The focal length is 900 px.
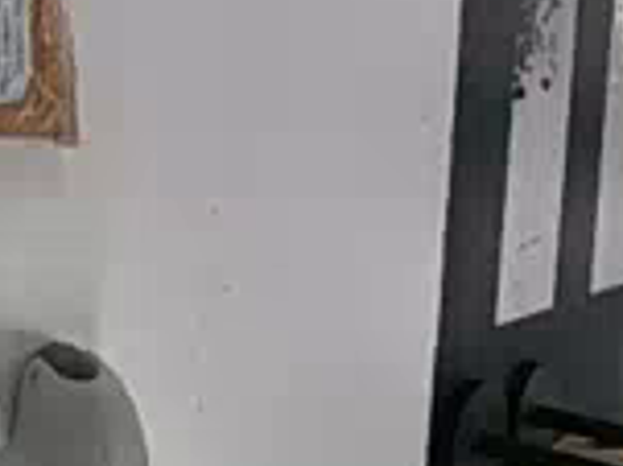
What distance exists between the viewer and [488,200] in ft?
7.748

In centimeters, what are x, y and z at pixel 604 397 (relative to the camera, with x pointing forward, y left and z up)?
(330.5, -106.6, -59.7)

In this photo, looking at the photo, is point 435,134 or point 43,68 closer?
point 43,68

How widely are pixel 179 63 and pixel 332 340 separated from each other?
0.184 m

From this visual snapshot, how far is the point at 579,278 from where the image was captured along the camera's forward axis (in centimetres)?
295.8

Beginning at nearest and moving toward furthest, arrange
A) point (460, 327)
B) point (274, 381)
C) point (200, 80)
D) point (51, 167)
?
1. point (51, 167)
2. point (200, 80)
3. point (274, 381)
4. point (460, 327)

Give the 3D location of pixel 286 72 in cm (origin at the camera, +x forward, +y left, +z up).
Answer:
(43.0, 1.2, 7.8)

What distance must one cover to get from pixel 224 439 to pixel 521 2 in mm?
2158

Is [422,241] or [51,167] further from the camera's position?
[422,241]

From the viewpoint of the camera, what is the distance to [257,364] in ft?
1.450

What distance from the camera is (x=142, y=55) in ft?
1.174

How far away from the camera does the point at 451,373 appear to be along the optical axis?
2305 mm

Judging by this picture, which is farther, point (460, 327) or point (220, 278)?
point (460, 327)

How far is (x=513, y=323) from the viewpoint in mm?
2571

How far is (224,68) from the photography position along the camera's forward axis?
39.7 cm

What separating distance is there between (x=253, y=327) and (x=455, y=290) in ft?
6.145

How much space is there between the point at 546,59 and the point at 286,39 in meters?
2.271

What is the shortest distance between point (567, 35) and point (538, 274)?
2.369 feet

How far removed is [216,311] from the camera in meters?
0.413

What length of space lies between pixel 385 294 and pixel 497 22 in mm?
1885

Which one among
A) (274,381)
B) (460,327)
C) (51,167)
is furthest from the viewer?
(460,327)

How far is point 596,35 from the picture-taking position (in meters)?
2.829

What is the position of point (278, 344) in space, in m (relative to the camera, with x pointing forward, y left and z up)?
(0.454, 0.016, -0.055)
